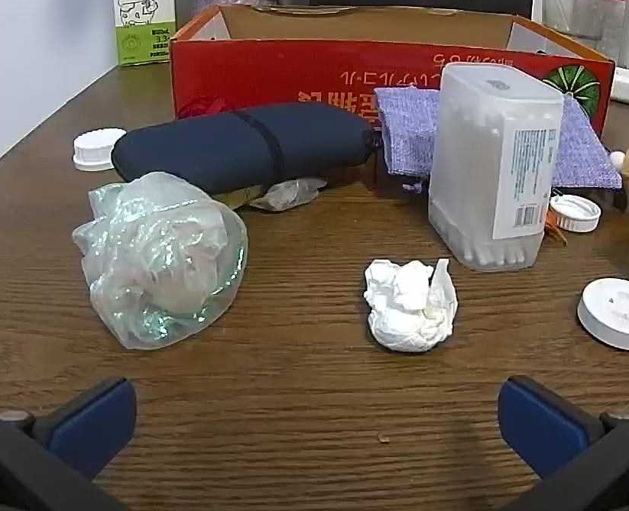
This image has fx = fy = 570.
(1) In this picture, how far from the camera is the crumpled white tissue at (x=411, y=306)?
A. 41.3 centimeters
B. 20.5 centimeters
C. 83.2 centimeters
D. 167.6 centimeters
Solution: B
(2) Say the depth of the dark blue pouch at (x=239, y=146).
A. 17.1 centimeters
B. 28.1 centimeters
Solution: B
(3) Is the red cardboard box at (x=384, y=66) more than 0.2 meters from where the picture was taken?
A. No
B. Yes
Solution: B
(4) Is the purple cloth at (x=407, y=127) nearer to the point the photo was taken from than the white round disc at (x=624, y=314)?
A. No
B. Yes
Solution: A
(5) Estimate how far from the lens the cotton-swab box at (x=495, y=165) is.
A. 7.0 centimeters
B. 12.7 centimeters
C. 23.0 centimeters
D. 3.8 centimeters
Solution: C
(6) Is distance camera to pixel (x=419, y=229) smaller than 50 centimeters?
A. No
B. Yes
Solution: B
